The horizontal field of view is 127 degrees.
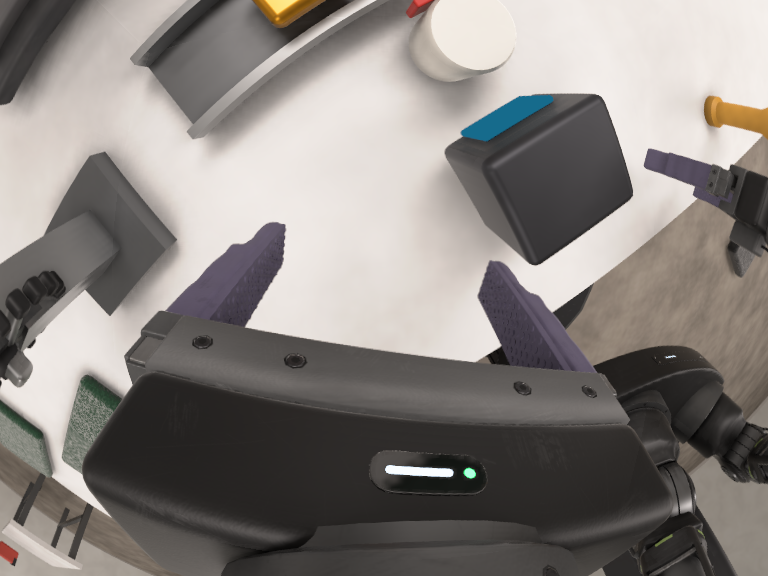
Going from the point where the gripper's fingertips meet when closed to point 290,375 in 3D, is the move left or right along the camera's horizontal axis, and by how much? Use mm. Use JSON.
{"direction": "left", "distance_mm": 19}

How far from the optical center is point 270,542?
0.035 metres

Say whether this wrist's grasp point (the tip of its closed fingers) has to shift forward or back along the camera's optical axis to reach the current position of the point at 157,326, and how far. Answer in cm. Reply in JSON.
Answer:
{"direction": "back", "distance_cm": 10.6}

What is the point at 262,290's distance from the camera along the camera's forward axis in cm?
14.7

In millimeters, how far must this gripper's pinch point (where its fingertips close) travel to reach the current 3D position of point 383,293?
216

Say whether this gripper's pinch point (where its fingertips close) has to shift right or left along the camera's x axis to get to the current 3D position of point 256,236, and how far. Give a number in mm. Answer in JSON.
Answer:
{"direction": "left", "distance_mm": 60}

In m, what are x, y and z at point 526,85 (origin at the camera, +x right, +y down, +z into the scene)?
(0.150, -0.214, 0.302)

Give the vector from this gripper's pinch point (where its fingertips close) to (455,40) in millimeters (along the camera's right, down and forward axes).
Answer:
(53, -173, 27)

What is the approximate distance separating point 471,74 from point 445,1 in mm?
64

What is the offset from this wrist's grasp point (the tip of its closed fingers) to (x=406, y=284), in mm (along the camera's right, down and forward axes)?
(25, 10, 213)

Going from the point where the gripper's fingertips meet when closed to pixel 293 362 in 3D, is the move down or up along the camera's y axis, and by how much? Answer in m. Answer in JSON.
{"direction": "down", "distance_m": 0.029}

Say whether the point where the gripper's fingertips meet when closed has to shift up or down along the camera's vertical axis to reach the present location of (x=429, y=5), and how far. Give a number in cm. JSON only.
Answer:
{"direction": "up", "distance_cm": 21.1}

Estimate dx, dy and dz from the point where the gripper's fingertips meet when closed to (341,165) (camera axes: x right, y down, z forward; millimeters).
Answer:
(-43, -107, 142)

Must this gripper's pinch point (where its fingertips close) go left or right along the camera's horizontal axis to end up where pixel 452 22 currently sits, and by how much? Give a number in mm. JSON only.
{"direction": "right", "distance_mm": 50}

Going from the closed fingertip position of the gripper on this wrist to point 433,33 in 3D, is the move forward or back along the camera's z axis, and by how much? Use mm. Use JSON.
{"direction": "forward", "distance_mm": 24}

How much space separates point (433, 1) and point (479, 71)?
0.069m

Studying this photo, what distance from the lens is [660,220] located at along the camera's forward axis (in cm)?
39.5

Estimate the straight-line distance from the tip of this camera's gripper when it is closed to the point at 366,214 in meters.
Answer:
0.181

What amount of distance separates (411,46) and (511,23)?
0.320ft

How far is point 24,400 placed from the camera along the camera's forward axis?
430 millimetres
